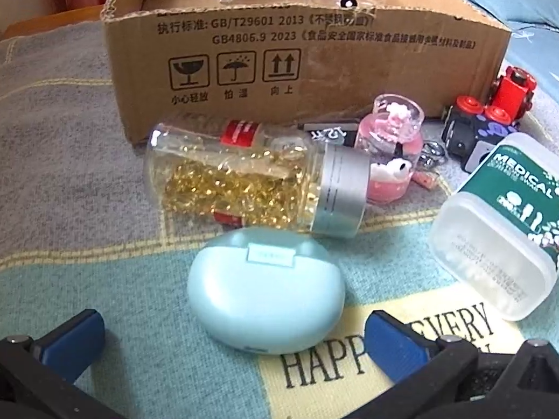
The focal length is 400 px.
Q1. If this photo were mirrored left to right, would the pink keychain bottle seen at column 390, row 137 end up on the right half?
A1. no

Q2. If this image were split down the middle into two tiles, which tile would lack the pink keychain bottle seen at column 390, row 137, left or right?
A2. left

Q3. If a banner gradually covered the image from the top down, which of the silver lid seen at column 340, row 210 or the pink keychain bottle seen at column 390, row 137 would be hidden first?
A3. the pink keychain bottle

